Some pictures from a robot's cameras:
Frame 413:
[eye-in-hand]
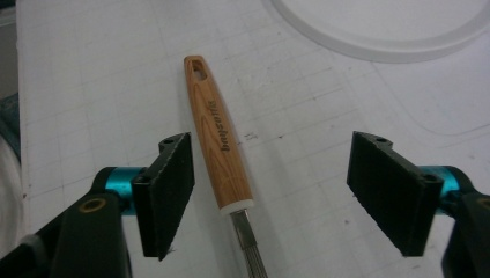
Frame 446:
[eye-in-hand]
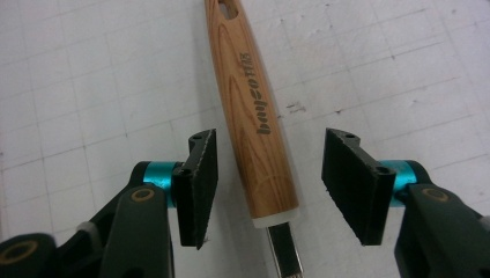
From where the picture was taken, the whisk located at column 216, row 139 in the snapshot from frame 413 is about 15.4 cm away.
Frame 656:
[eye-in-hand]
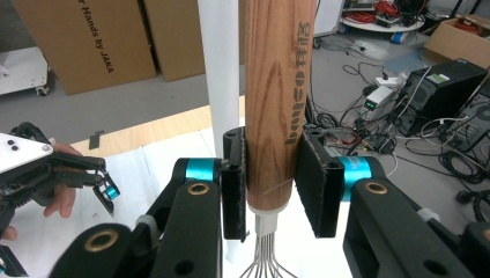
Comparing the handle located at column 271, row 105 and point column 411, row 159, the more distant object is point column 411, row 159.
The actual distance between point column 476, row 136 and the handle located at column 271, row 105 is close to 166.8 cm.
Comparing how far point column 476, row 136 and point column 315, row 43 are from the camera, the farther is point column 315, row 43.
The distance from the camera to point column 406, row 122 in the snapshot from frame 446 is 12.1 cm.
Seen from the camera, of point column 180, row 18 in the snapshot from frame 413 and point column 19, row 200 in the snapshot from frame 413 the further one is point column 180, row 18 in the snapshot from frame 413.
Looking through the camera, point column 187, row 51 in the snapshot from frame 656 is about 179.4 cm away.
